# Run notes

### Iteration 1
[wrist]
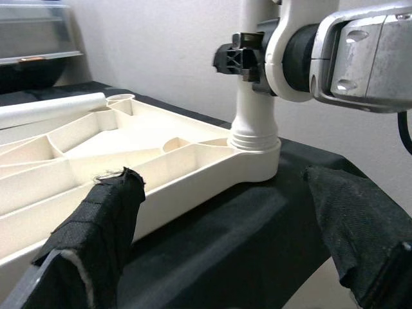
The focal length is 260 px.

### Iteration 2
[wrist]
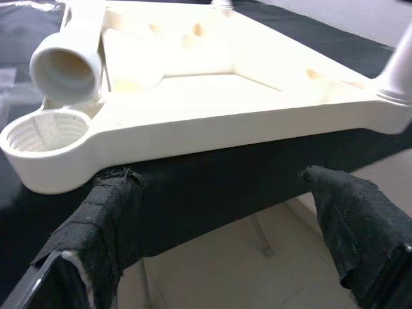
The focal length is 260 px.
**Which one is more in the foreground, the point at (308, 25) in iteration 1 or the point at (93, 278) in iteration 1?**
The point at (93, 278) in iteration 1.

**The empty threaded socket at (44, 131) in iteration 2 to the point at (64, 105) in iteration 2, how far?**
About 2.4 centimeters.

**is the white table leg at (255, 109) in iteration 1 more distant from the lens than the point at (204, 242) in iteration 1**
Yes.

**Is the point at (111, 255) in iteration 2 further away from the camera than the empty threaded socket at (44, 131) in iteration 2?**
No.

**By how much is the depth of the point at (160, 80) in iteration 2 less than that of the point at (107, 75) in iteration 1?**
51.8 centimeters.

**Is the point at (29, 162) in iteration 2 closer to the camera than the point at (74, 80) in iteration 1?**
Yes.

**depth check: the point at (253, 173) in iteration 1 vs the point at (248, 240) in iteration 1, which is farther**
The point at (253, 173) in iteration 1.

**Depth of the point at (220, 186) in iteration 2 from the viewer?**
About 20.7 centimeters.

